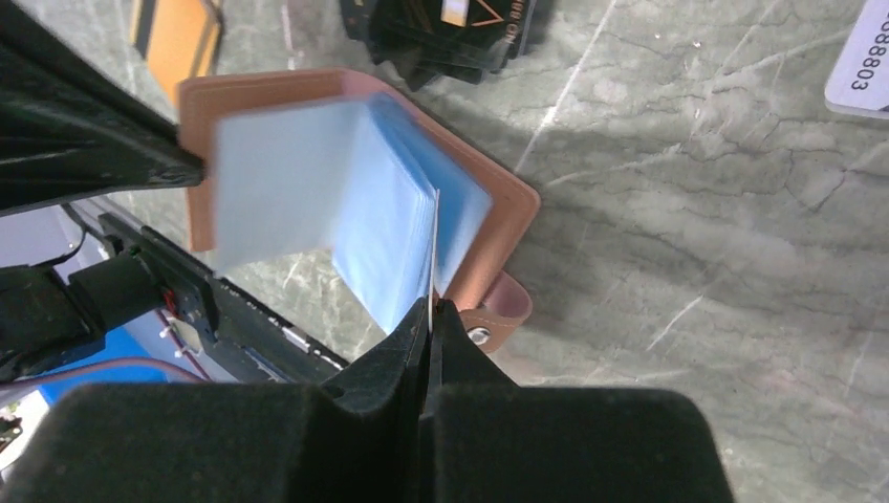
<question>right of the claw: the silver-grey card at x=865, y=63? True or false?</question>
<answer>True.</answer>
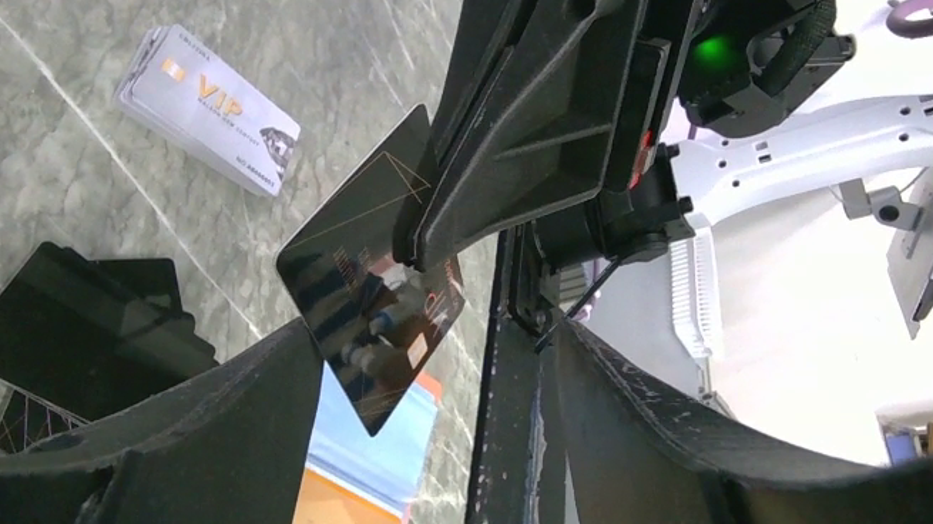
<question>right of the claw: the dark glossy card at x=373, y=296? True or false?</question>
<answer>False.</answer>
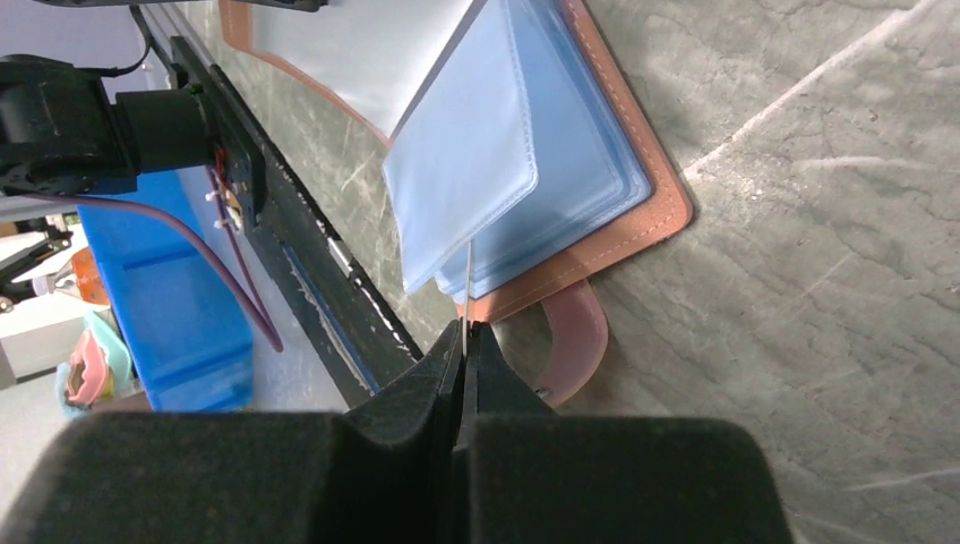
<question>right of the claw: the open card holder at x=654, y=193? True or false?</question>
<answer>True.</answer>
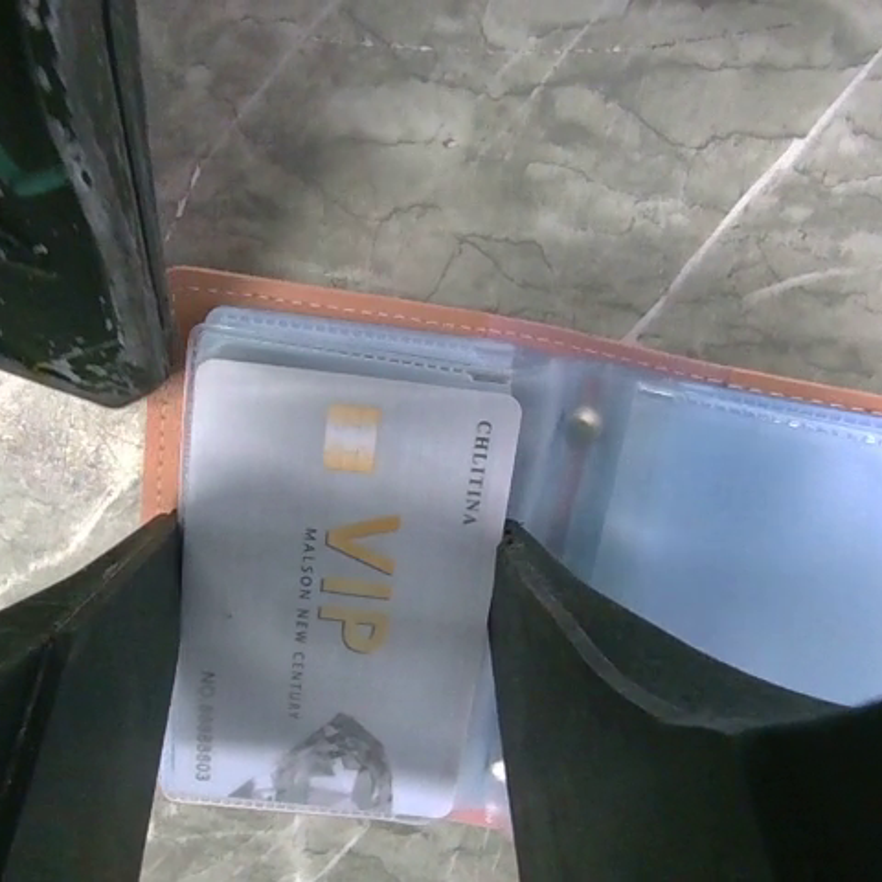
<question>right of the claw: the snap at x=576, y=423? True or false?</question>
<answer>True.</answer>
